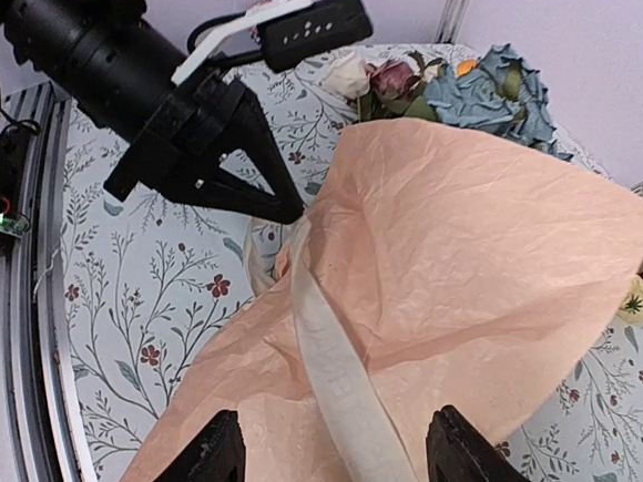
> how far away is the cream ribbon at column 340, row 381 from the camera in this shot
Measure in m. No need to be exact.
0.15 meters
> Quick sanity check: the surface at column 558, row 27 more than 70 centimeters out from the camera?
no
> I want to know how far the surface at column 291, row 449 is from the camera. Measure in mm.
139 millimeters
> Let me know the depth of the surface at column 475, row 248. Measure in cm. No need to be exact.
18 centimeters
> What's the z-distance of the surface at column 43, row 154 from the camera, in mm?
358 millimeters
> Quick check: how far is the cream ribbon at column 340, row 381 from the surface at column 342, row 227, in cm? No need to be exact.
12 centimeters
